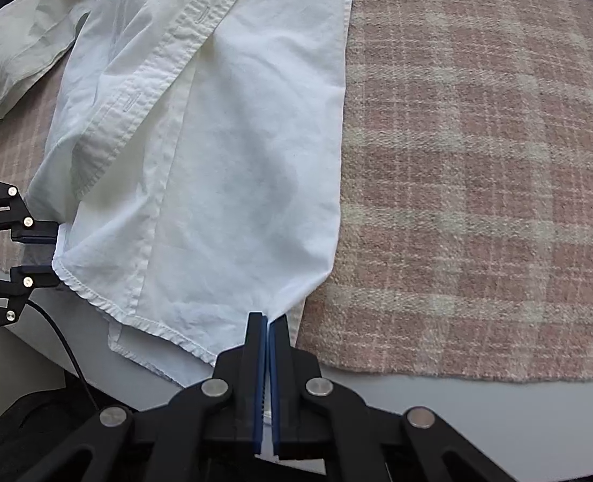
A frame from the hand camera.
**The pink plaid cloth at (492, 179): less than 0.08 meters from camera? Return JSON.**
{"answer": false}

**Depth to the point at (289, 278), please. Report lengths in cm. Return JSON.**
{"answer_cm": 14.3}

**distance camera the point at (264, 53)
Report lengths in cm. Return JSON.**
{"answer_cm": 15.2}

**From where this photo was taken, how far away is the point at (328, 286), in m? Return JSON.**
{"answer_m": 0.162}

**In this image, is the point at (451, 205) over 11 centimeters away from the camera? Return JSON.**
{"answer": true}

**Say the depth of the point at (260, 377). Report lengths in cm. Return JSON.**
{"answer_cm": 8.0}

